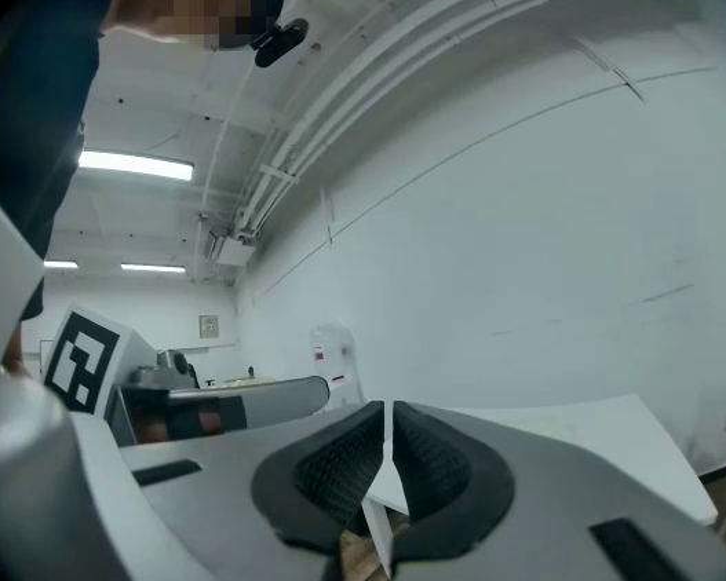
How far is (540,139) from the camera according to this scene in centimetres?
66.6

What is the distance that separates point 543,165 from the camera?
67.7 centimetres

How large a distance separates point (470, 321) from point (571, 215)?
0.691m

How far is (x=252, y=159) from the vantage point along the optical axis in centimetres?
235.4

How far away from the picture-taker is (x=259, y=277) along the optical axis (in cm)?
332.2

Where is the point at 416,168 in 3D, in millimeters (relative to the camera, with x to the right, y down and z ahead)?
(336, -805, 1224)

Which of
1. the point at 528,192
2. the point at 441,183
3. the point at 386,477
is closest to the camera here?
the point at 386,477

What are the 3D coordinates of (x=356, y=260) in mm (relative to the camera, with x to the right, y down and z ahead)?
(-55, -230, 1605)

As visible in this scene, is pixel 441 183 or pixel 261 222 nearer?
pixel 441 183

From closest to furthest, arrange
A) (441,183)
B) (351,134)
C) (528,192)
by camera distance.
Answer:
(528,192) → (441,183) → (351,134)

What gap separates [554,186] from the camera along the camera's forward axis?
2.139 ft

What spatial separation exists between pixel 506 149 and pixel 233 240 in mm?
3215

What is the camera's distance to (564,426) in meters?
0.434

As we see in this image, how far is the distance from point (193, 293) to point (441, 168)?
17.339 feet

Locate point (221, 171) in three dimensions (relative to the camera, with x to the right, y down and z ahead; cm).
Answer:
(-194.2, -159.1, 235.1)

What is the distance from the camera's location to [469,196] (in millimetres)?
973

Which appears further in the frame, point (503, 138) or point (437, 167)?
point (437, 167)

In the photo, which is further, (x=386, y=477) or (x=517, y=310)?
(x=517, y=310)

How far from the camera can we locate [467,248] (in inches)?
38.67

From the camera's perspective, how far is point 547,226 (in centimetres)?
69.0

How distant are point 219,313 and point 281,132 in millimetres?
4110

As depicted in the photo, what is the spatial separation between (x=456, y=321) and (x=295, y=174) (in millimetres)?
1818

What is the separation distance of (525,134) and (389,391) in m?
1.738
